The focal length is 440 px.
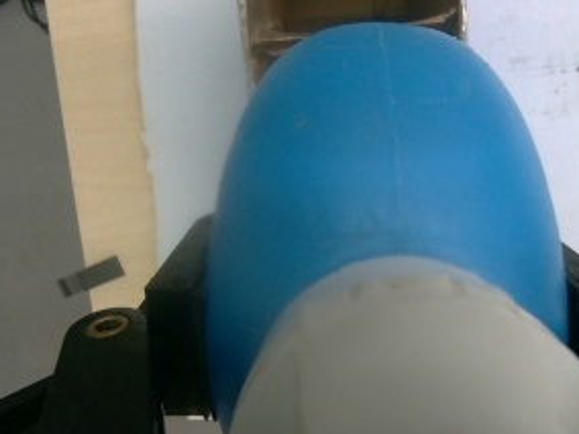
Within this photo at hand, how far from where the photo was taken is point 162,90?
0.398m

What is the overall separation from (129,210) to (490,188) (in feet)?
1.296

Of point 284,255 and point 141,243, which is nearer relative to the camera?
point 284,255

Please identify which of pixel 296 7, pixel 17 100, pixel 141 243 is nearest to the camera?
pixel 296 7

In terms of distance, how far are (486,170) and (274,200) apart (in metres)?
0.042

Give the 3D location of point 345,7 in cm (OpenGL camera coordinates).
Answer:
(4.6, 17.2, -35.6)

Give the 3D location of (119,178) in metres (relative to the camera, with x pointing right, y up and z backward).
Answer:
(-0.159, 0.037, -0.426)

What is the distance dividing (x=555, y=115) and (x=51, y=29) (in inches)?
17.81

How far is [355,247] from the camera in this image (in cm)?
7.9

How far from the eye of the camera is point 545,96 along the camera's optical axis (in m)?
0.352

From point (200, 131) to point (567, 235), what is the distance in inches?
13.12

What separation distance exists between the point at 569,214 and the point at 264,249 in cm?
37.1

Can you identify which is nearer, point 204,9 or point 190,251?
point 190,251

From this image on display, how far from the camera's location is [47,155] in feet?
3.729

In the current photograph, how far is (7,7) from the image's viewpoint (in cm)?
110.1

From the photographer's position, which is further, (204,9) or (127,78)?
(127,78)

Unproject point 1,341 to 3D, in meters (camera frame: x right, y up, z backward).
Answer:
(-0.766, -0.331, -1.229)

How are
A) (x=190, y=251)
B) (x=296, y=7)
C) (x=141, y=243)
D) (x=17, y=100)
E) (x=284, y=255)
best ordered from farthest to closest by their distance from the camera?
(x=17, y=100) → (x=141, y=243) → (x=296, y=7) → (x=190, y=251) → (x=284, y=255)

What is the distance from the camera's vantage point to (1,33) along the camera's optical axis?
1113mm

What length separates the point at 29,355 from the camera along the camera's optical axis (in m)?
1.225

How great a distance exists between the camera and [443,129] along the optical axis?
85mm

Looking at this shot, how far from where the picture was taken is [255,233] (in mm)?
87
